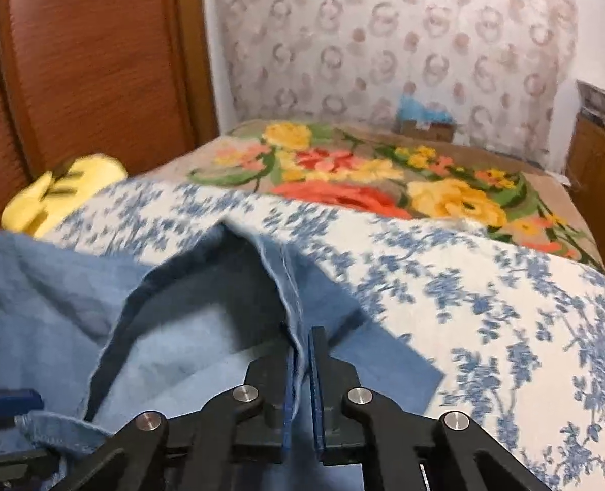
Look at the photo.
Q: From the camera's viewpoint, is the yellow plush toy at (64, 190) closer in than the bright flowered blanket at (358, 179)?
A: yes
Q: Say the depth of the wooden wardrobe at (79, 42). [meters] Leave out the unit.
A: 0.605
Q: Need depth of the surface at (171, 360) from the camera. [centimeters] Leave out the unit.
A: 13.8
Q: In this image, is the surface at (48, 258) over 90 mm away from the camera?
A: yes
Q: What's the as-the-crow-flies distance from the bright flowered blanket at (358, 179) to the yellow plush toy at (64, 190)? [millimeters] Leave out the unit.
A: 838
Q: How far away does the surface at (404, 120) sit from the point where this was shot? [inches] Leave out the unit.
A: 62.6
